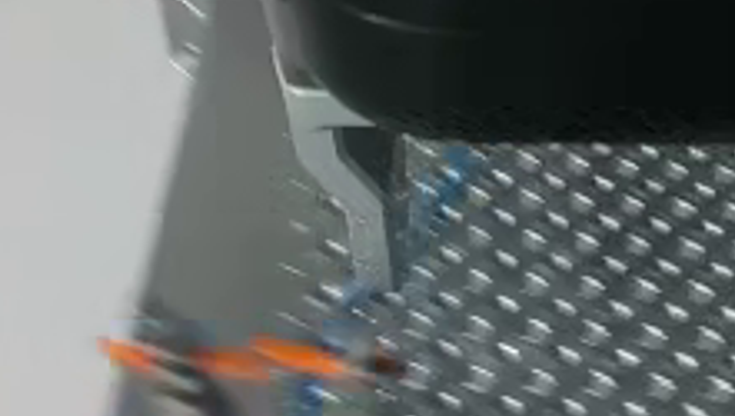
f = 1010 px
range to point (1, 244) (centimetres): 38.2
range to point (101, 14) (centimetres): 48.0
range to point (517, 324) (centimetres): 34.2
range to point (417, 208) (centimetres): 37.6
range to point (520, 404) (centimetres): 32.1
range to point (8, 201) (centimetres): 39.7
